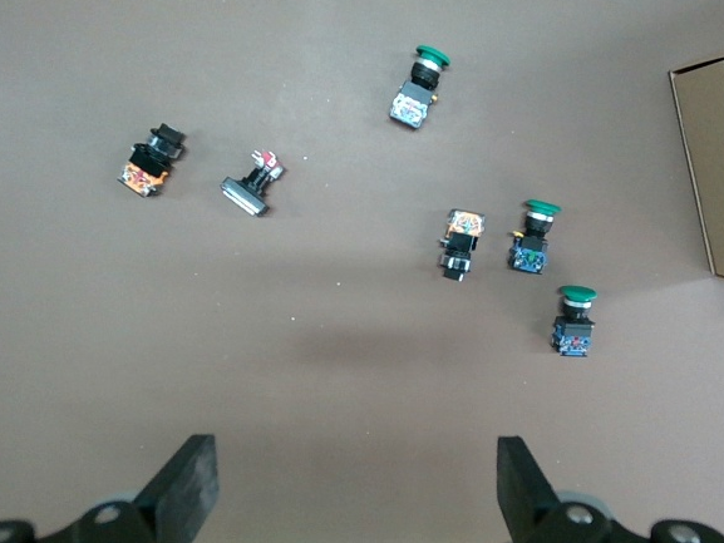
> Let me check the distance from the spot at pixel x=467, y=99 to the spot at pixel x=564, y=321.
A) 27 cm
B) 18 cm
A
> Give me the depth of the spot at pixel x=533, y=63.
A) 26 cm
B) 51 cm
B
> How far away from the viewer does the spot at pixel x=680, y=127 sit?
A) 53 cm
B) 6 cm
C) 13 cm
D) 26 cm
A
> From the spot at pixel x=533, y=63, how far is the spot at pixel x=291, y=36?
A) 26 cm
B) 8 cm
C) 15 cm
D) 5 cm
A
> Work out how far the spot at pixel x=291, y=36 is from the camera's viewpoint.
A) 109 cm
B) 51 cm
B
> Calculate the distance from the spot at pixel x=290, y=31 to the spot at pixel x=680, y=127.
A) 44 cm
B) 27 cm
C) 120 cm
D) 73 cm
A
